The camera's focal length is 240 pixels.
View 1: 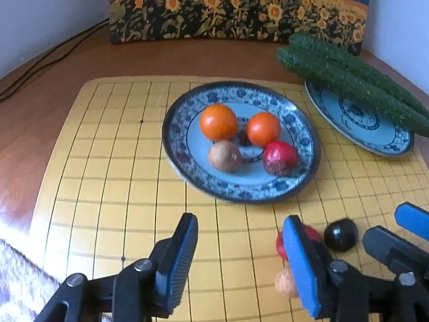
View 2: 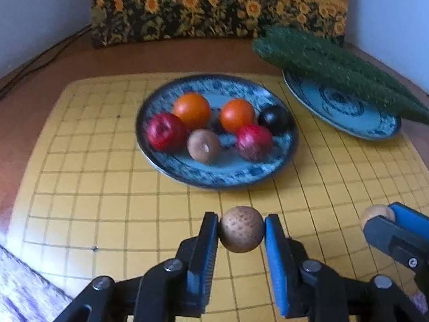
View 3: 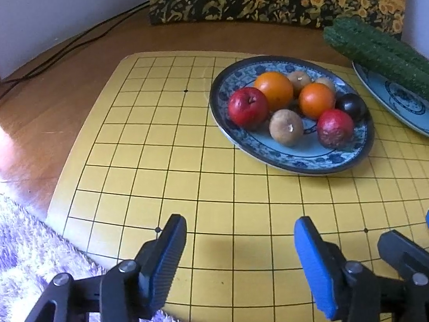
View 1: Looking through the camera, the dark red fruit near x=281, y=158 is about 7.3 inches away.
